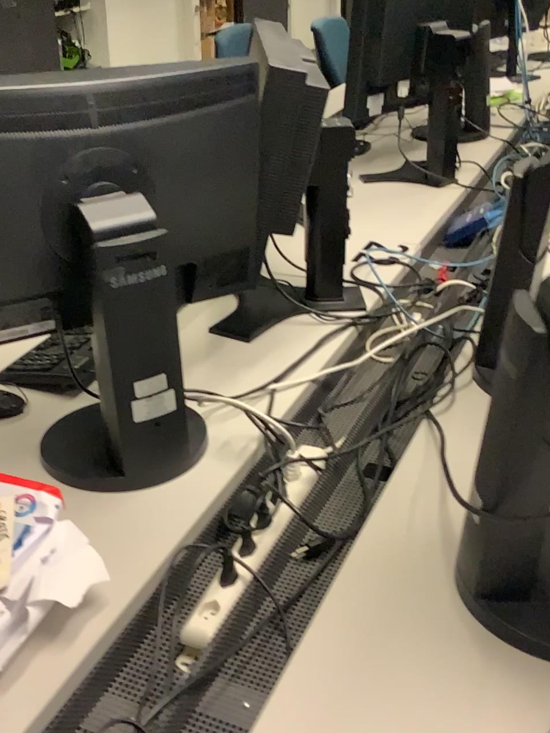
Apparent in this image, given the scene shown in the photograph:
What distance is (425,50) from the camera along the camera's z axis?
2.38 m

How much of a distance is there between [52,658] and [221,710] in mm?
192

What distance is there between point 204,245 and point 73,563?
517 millimetres

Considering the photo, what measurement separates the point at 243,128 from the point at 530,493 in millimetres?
656

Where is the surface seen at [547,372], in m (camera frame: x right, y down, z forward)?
(0.26, 0.00, 0.92)

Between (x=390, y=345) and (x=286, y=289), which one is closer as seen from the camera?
(x=390, y=345)

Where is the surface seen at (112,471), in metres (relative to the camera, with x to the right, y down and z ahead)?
(-0.22, 0.14, 1.25)

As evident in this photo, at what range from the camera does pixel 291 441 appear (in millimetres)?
1414

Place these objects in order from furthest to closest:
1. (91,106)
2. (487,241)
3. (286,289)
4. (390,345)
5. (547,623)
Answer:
(487,241), (286,289), (390,345), (91,106), (547,623)

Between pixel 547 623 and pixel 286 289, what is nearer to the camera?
pixel 547 623

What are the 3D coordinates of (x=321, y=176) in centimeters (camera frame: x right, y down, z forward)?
(8, -32, 154)

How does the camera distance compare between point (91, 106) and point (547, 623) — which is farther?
point (91, 106)

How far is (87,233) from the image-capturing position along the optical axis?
3.74 ft

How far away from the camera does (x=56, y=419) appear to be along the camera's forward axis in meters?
1.43

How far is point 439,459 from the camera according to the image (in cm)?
132

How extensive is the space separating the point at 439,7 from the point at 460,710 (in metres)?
1.94

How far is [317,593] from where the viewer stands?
1.19 m

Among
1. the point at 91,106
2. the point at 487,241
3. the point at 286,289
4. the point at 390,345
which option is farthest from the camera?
the point at 487,241

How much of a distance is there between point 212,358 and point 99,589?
60cm

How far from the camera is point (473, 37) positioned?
247cm

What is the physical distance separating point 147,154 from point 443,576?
0.65 m

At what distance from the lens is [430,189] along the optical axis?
2499 mm

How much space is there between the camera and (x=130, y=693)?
1020 millimetres
